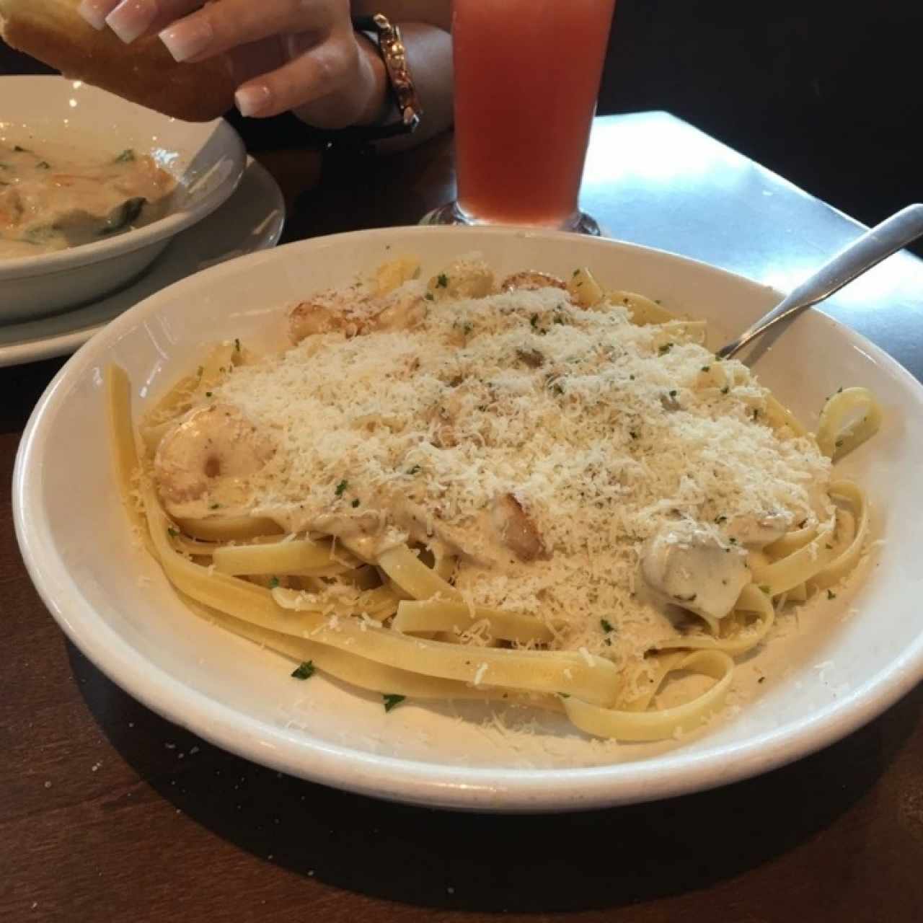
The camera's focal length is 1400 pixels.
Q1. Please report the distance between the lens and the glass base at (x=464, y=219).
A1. roughly 62.5 cm

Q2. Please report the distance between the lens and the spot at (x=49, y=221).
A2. roughly 55.1 cm

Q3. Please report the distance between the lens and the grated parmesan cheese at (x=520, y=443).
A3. roughly 42.9 cm

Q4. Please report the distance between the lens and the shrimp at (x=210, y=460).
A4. roughly 42.9 cm

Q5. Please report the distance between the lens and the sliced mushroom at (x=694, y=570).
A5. roughly 39.0 cm

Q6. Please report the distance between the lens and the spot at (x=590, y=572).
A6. roughly 40.0 cm

